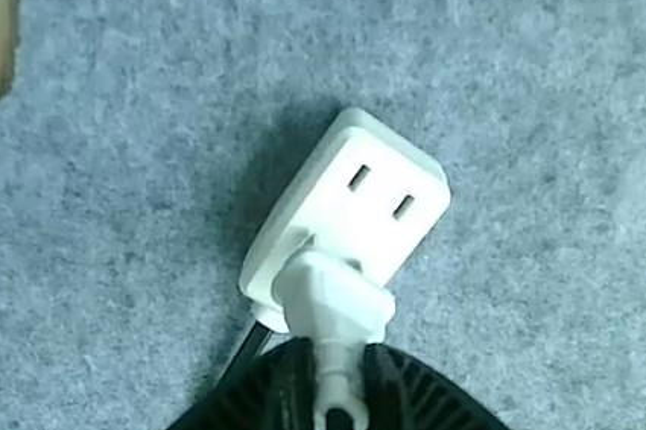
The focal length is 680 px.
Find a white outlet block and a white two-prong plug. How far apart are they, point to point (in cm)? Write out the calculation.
White outlet block: pixel (361, 198), depth: about 14.6 cm
White two-prong plug: pixel (330, 300), depth: about 13.1 cm
Offset across the image: about 2.1 cm
Depth offset = 14.6 - 13.1 = 1.5 cm
Distance = sqrt(offset across the image^2 + depth offset^2) = sqrt(2.1^2 + 1.5^2) = 2.6 cm
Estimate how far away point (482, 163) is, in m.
0.16
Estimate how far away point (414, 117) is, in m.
0.16
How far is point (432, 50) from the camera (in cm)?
15.1
